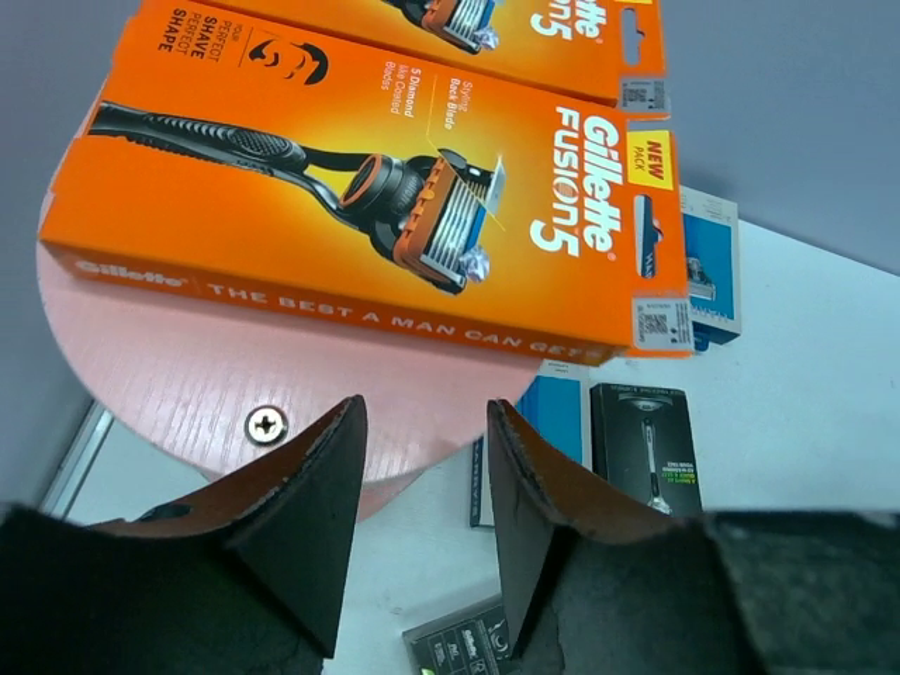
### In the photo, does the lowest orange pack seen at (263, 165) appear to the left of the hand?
yes

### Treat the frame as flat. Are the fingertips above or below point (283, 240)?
In the frame, the fingertips are below point (283, 240).

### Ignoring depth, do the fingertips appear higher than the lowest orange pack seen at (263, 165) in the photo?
No.

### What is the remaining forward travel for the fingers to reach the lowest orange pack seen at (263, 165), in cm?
The fingertips would draw even with the lowest orange pack seen at (263, 165) after a forward move of 6 cm.

